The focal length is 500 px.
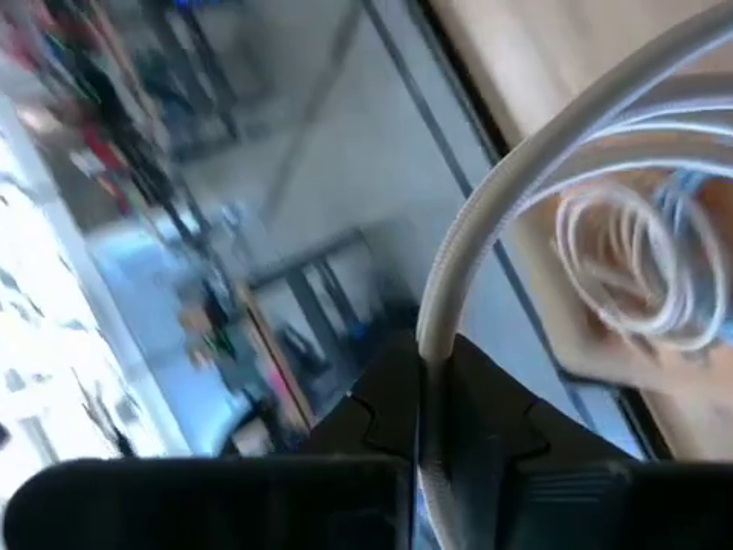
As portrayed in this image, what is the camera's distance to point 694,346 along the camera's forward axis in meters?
0.333

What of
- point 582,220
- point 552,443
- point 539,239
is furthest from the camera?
point 539,239

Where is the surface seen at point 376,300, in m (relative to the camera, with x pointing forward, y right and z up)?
(3.326, 0.071, -0.169)

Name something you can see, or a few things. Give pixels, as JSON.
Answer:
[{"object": "coiled white cable", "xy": [658, 229]}]

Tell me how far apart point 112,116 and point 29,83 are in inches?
20.88

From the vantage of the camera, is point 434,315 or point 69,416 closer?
point 434,315

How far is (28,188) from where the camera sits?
348.5 cm

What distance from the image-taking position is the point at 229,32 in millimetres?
3485

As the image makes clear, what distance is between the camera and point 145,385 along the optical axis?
12.436 feet

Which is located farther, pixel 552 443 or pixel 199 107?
pixel 199 107

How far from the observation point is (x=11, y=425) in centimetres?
349.4

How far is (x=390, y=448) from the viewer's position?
6.0cm

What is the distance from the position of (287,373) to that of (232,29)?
94.62 inches

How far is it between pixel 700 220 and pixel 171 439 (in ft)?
13.739

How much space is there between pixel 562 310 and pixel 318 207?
323.3cm

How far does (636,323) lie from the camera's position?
14.68 inches

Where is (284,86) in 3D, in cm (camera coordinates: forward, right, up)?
(324.6, -52.7, 122.6)

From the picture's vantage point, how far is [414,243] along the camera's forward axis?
265.1 cm
